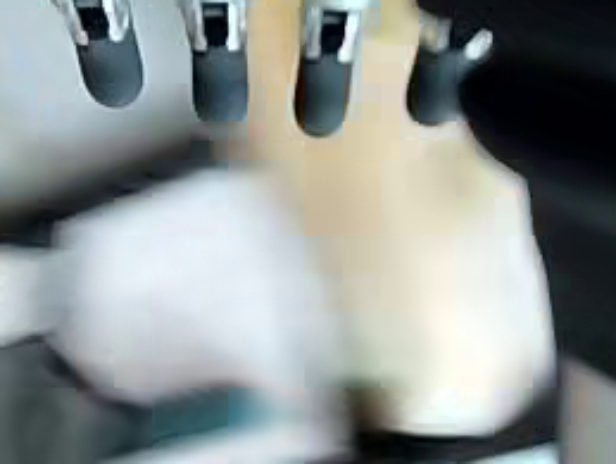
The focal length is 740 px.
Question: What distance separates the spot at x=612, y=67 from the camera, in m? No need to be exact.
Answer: Roughly 0.05 metres from the viewpoint.

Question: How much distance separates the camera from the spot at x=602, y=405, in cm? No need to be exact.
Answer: Estimated at 7 centimetres.

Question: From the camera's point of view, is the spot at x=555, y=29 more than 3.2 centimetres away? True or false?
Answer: true

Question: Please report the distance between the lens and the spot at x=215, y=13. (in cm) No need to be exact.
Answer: It's about 14 centimetres away.

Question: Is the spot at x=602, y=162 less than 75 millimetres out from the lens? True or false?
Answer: true

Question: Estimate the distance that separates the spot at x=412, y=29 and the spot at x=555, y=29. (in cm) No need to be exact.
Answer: Around 23 centimetres.

